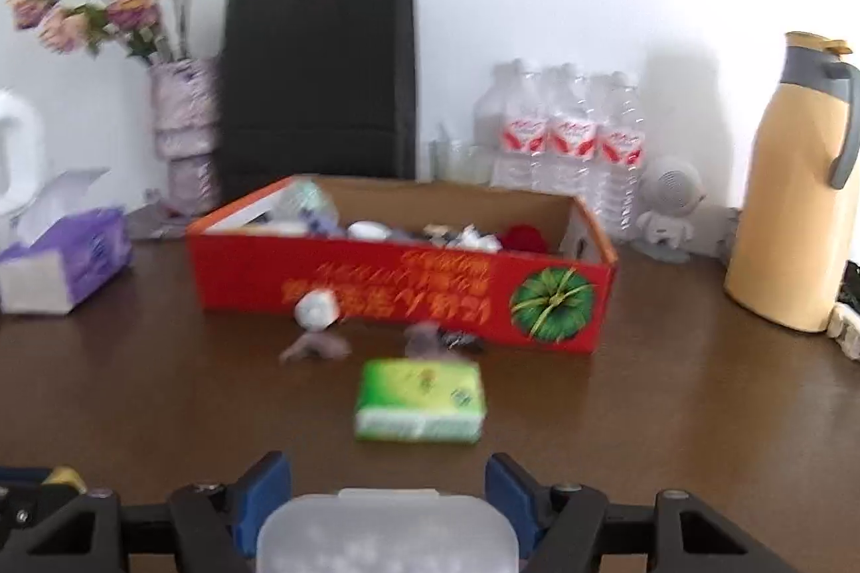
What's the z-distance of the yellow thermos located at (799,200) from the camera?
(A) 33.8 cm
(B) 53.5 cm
A

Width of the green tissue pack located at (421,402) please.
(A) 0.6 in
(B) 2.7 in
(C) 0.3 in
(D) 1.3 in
B

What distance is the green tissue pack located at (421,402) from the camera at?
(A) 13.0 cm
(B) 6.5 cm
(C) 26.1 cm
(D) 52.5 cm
C

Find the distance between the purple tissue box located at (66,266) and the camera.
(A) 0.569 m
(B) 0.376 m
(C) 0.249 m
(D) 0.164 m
B

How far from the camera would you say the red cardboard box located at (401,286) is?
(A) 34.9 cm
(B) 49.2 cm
A

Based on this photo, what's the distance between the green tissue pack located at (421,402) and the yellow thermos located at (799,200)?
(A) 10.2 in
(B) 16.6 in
B

